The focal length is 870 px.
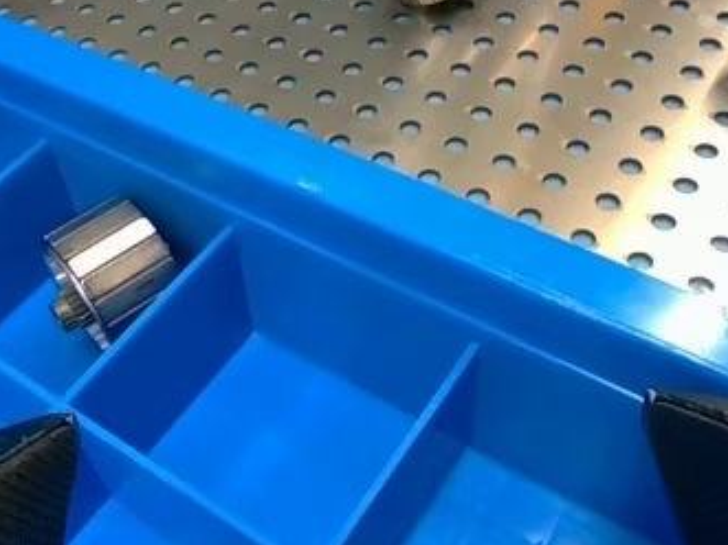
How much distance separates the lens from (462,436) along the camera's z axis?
0.581 feet

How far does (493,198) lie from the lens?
0.825 feet

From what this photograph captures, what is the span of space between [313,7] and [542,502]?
0.212m

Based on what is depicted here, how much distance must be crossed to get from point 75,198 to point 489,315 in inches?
4.49

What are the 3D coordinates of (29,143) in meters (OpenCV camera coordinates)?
(-0.081, -0.031, 0.202)

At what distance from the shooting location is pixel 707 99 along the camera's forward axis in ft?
0.899

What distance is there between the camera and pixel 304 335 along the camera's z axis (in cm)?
19.3

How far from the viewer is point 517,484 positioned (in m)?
0.182

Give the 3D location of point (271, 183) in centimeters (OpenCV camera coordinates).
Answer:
(-1.7, -1.6, 15.7)

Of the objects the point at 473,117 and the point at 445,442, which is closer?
the point at 445,442

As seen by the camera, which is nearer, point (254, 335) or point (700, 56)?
point (254, 335)

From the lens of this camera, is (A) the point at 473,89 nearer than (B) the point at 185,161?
No

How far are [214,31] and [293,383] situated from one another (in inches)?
6.85

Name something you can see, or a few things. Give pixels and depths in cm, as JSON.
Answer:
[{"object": "roller", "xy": [106, 264], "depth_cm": 18.1}]

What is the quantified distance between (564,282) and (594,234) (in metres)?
0.112

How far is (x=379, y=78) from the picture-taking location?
292 millimetres

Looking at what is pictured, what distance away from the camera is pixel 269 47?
31.2 cm

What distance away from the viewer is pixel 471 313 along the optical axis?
0.149 m
